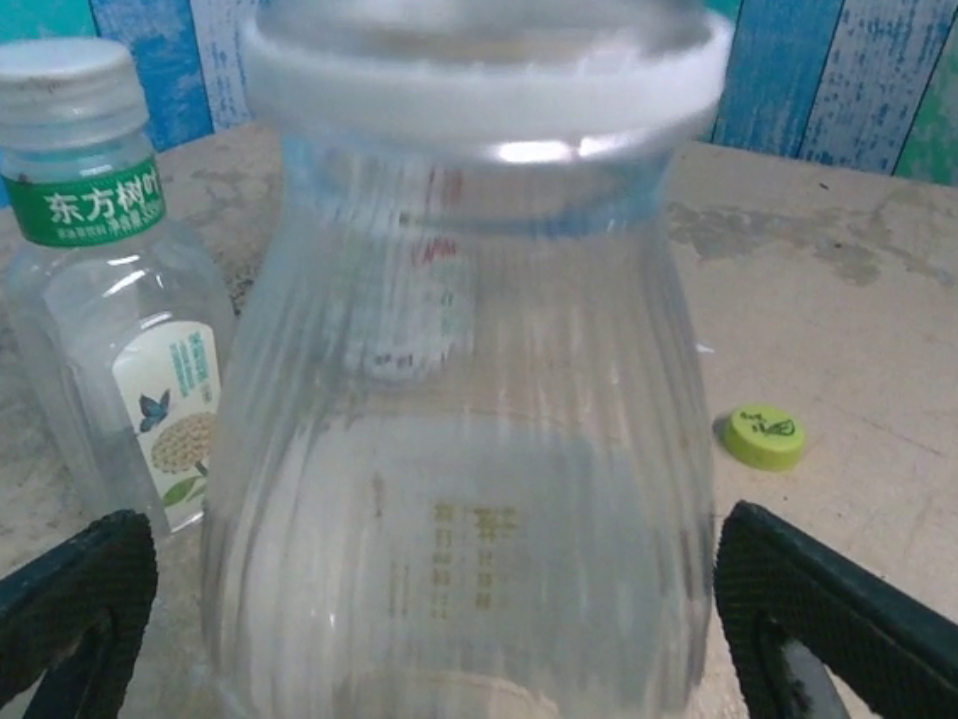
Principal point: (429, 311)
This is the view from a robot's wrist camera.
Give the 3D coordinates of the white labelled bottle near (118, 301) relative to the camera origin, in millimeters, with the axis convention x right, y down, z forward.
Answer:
(-87, -3, 185)
